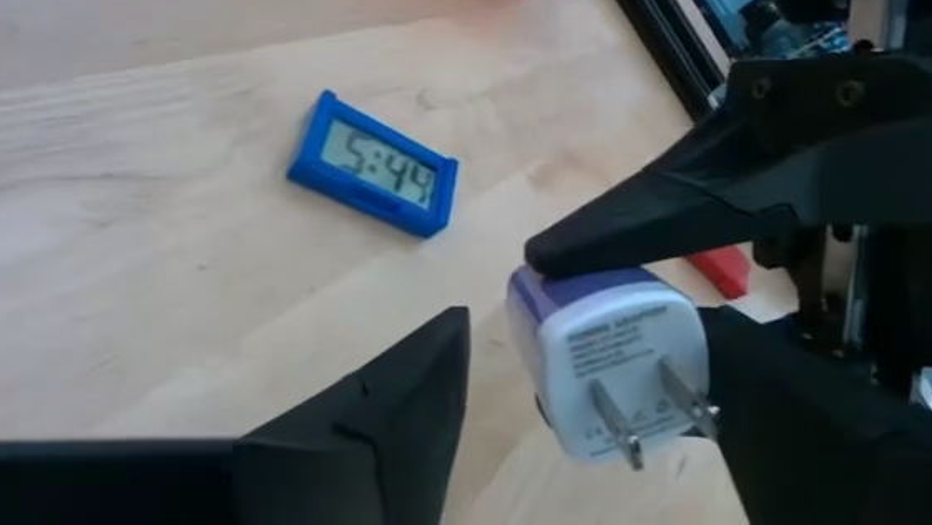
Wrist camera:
If you pan a magnifier downward starting at the photo's top edge, which of the white charger or the blue digital clock does it pass over first?
=> The blue digital clock.
Between the blue digital clock and the white charger, which would max() with key set to pixel x return, the white charger or the blue digital clock?
=> The white charger.
Suppose the red plug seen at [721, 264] and the blue digital clock were shifted, keeping their distances from the camera, so it looked straight through both. Which would be in front, the red plug or the blue digital clock?
=> The blue digital clock.
Suppose the image is rotated 180 degrees. Which of the blue digital clock or the white charger would end up nearer the top edge?
=> The white charger.
If the red plug is nudged a bit to the left in the camera view, does the horizontal gap between it and the blue digital clock shrink?
=> Yes.
Would the white charger need a longer hook than the red plug to pull it in to the camera?
=> No.
